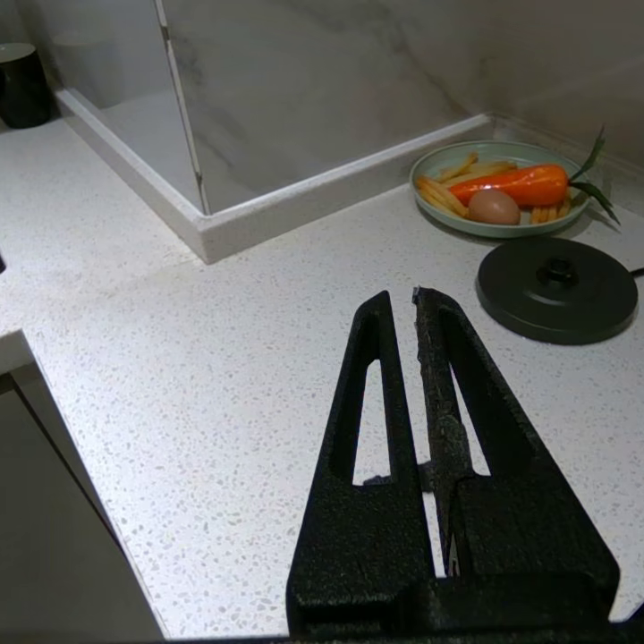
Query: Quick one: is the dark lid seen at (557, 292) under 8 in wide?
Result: Yes.
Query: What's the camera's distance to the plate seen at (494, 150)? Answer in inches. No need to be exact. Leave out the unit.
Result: 27
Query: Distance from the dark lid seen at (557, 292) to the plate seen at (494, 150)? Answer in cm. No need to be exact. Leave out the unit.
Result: 26
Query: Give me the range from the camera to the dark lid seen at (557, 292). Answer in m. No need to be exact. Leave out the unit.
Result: 0.50
